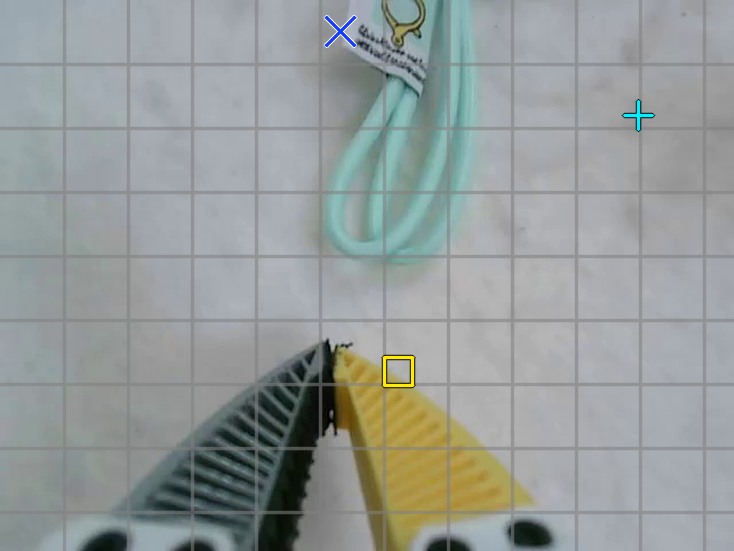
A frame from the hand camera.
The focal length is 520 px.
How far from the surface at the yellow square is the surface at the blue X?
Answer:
4.1 inches.
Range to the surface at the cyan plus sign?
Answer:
5.7 inches.
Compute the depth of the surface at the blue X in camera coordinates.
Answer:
6.3 inches.
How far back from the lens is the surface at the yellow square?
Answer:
5.7 inches.
